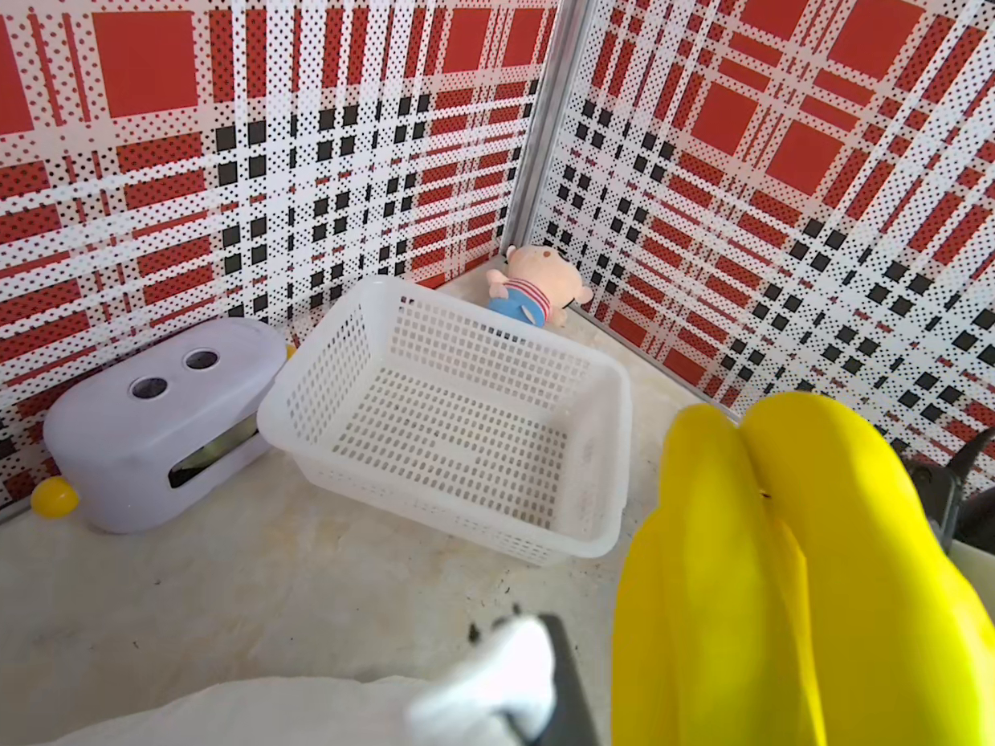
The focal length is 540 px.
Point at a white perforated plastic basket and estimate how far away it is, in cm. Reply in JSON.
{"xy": [437, 410], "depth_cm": 67.8}
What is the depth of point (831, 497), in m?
0.123
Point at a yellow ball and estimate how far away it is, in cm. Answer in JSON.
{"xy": [57, 500], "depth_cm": 43.6}
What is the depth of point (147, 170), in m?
0.451
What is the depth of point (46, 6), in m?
0.341
